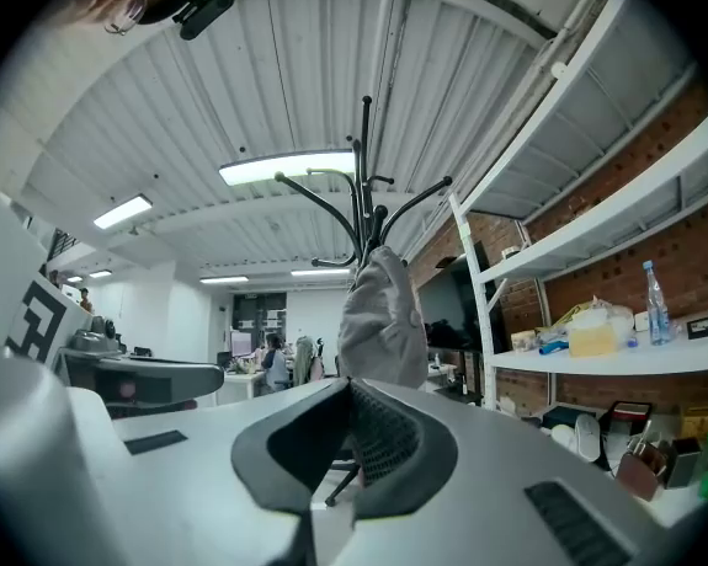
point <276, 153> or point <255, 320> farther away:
point <255, 320>
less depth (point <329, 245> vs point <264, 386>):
point <264, 386>
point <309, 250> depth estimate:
3.5m
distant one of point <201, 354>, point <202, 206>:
point <201, 354>
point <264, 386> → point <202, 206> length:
2.5m
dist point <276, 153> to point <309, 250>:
2.1m
